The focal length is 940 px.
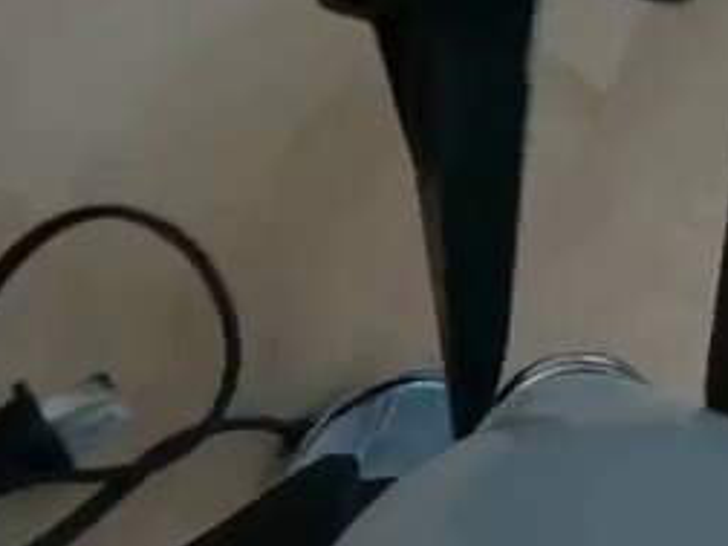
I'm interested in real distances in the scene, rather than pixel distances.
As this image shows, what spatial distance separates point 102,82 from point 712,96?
231mm

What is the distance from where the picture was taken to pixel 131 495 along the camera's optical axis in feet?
0.819

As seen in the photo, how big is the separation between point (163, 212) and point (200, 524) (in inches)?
3.42

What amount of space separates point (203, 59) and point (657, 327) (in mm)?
176

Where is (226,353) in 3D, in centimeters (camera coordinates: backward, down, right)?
(-26.9, 2.3, -3.7)

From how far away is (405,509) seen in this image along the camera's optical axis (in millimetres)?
75

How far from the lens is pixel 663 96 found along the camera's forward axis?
35.8 centimetres

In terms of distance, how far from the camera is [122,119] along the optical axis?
0.277 metres

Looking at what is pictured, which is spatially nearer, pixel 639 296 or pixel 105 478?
pixel 105 478

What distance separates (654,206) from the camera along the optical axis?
34.1 centimetres

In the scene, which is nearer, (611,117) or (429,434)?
(429,434)

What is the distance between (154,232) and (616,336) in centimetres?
15.7

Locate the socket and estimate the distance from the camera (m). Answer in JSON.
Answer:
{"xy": [377, 420], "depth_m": 0.278}

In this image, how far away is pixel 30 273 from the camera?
0.842 feet

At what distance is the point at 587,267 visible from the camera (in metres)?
0.323

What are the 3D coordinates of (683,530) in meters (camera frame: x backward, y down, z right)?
(-0.066, 0.019, 0.024)

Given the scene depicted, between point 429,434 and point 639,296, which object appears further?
point 639,296

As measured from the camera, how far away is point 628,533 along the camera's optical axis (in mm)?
66
